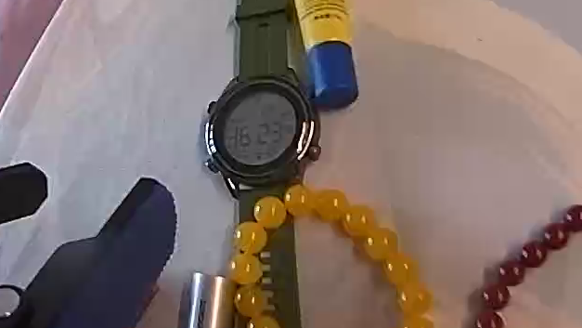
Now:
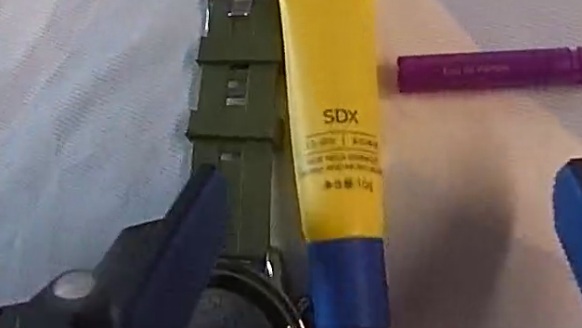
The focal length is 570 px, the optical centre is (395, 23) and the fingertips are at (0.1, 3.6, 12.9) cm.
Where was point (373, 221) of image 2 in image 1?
[343, 34]
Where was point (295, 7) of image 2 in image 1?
out of view
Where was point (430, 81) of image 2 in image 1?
out of view
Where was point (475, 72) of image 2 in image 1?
out of view
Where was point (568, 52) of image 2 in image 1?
out of view
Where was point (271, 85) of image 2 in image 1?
out of view
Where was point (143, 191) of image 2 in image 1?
[209, 63]
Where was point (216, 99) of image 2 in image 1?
out of view
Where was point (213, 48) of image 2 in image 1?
out of view
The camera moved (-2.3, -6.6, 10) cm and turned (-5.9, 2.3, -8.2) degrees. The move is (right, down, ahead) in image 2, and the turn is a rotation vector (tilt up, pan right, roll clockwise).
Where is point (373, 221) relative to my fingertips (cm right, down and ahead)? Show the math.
Same point in image 1: (343, 34)
Lens distortion: small
Without the rotation = (343, 34) rotated by (5.9, -2.3, 8.2) degrees = (323, -34)
Disparity in y = -34 − 221 = -255 px
Pixels from centre = -34 − 23 = -57 px
Depth = (focal length × move down − pixels from centre × move ahead) / disparity = (570 × (-6.6) − (-57) × 10) / (-255) = (-3762 − (-570)) / (-255) = -3192 / (-255) = 12.5 cm
Right of the camera ≈ -0.5 cm
Down from the camera ≈ 4.5 cm
Offset = (right, down, depth) − fingertips = (-0.5, 4.5, 12.5) − (0.1, 3.6, 12.9) = (-0.6, 0.9, -0.4) cm
Between the fingers? yes
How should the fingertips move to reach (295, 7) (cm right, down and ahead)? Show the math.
Same point in image 1: out of view, so can't triangulate
Depth by eye ≈ 15.0 cm
Right of the camera = (x − centre x) × depth / focal length = (295 − 395) × 15.0 / 570 = -2.6 cm
Down from the camera = (y − centre y) × depth / focal length = (7 − 23) × 15.0 / 570 = -0.4 cm
Offset = (right, down, depth) − fingertips = (-2.6, -0.4, 15.0) − (0.1, 3.6, 12.9) = (-2.7, -4.0, 2.1) cm
Between the fingers? no
